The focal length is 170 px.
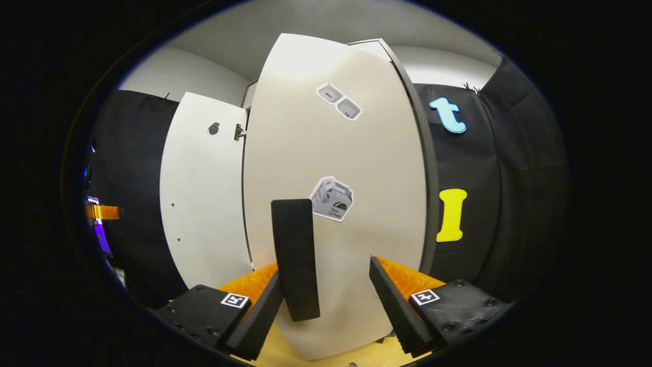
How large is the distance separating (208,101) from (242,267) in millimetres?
596

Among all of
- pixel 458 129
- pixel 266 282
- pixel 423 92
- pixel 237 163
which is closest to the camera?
pixel 266 282

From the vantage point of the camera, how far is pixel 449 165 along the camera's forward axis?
2.017 ft

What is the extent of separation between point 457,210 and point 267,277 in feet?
2.74

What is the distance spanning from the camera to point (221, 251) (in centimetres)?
35.9

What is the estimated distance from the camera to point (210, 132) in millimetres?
345

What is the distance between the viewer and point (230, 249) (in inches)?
15.27

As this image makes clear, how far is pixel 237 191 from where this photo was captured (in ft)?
1.45

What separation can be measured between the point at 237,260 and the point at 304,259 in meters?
0.43

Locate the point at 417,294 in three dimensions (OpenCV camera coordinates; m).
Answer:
(0.055, 0.074, 0.065)

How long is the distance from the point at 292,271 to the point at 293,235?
0.117 ft

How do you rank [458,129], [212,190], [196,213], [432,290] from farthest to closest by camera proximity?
[458,129] > [212,190] > [196,213] > [432,290]

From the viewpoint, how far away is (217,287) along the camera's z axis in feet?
1.00

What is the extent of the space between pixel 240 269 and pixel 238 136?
486 millimetres

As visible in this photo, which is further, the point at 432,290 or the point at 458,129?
the point at 458,129

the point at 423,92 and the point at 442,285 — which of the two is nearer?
the point at 442,285

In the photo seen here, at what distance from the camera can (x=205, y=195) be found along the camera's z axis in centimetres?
34.0

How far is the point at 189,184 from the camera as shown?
297 millimetres

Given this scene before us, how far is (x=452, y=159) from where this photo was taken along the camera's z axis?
0.61m

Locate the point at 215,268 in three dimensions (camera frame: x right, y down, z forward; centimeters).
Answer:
(-31.8, 26.1, 32.4)

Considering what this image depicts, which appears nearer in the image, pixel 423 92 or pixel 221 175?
pixel 221 175

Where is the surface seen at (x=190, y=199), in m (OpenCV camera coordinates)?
(-0.343, 0.034, 0.296)

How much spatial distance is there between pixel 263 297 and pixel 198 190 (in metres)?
0.39
